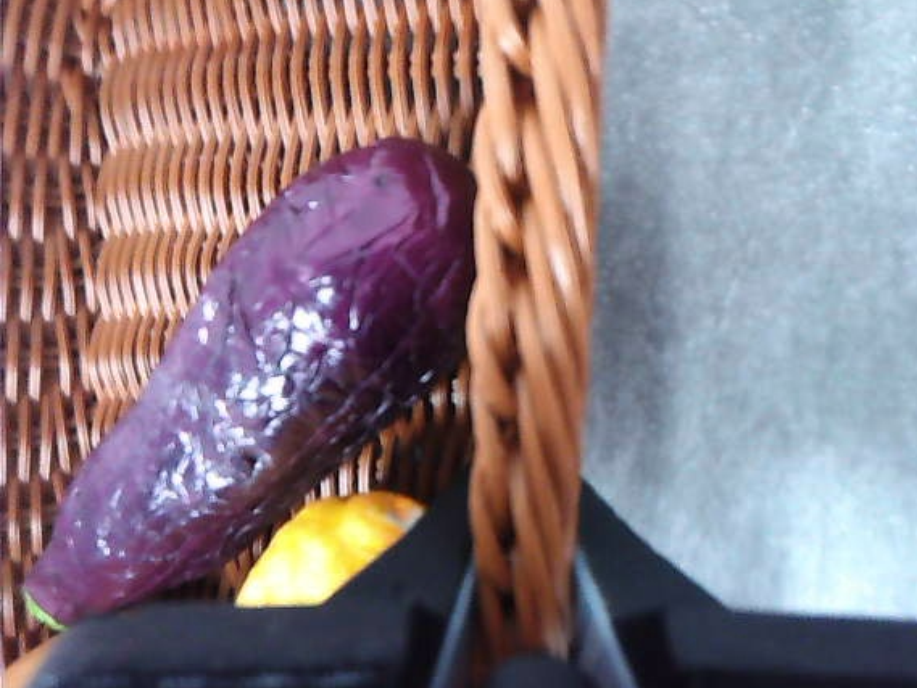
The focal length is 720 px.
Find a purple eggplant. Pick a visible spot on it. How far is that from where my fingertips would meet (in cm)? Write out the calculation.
Where the fingertips would meet: at (527, 466), depth ≈ 13.4 cm
Purple eggplant: at (327, 319), depth ≈ 12.1 cm
Forward = object depth − fingertip depth = 12.1 − 13.4 = -1.3 cm
Right of the fingertips ≈ -3.3 cm
Down from the fingertips ≈ -2.7 cm
Distance = √(forward² + right² + down²) = √((-1.3)² + (-3.3)² + (-2.7)²) = 4.5 cm
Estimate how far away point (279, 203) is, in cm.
13.0
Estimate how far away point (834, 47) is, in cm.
14.1
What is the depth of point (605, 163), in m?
0.16
